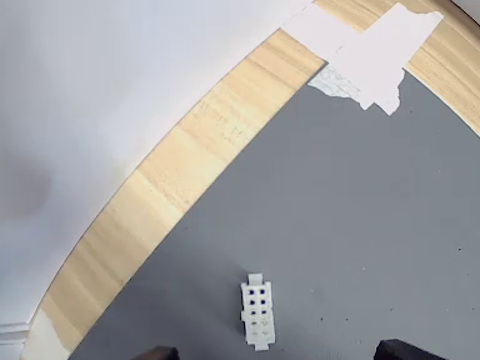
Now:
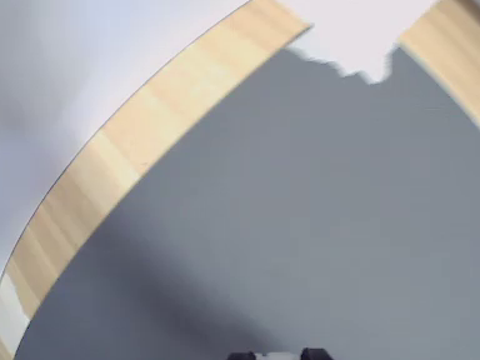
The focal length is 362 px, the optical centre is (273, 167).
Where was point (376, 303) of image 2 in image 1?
[402, 307]
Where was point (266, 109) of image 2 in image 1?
[295, 144]
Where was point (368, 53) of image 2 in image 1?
[381, 84]
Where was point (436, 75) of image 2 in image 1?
[441, 99]
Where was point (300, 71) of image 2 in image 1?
[321, 107]
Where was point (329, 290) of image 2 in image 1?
[361, 301]
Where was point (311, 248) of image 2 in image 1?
[343, 265]
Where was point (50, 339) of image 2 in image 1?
out of view
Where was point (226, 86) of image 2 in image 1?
[256, 125]
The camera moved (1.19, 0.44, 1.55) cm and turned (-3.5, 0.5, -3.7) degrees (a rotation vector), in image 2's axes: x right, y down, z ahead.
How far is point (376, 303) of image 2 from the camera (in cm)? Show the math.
In image 1: (402, 307)
Lens distortion: too large to triangulate
Depth by eye ≈ 13.1 cm
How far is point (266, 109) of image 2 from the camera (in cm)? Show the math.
In image 1: (295, 144)
Lens distortion: small
With the camera's turn undone = (295, 144) rotated by (3.5, -0.5, 3.7) degrees = (294, 123)
Shift in x = 294 - 266 = 28 px
Pixels from centre = 294 - 273 = 21 px
Depth = (focal length * move right - pixels from centre * move ahead) / shift = (362 * 1.19 - 21 * 1.55) / 28 = (430.78 - 32.55) / 28 = 398.23 / 28 = 14.2 cm
